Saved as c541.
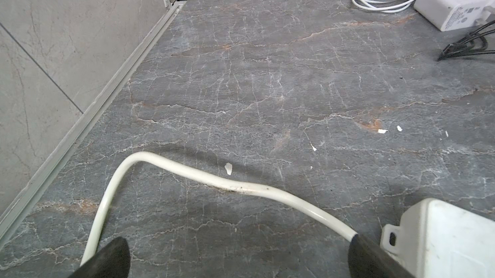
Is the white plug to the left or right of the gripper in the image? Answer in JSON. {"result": "right"}
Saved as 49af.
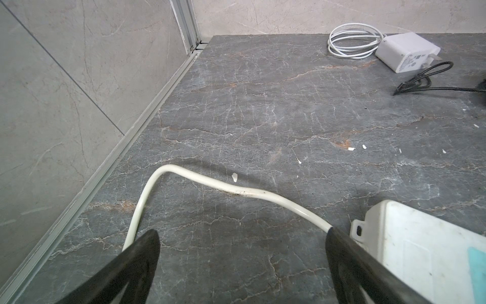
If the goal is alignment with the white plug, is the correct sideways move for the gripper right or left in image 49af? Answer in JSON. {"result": "right"}
